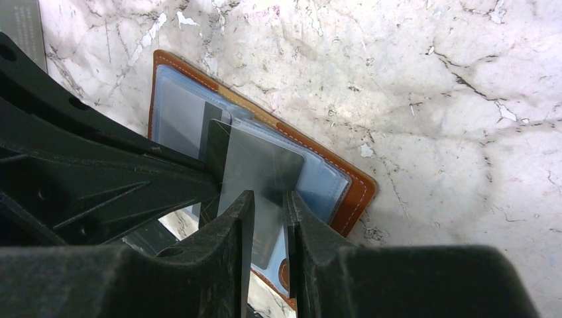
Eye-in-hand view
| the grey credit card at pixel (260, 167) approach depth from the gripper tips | 1.4 centimeters |
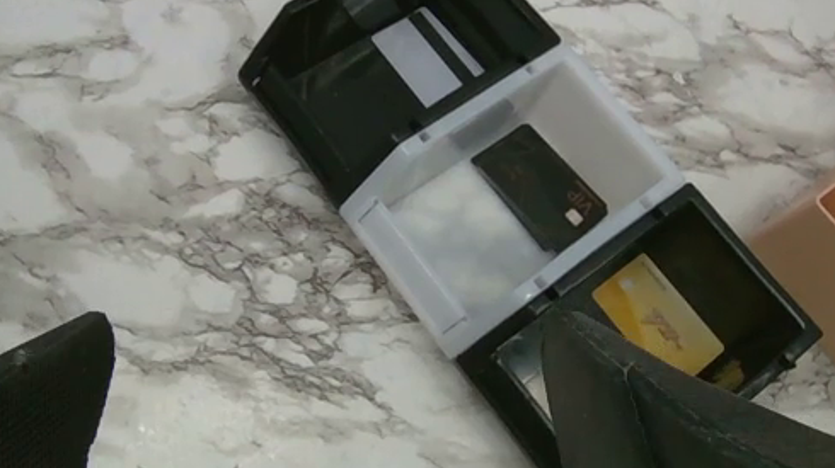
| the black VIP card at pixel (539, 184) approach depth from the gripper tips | 28.5 centimeters |
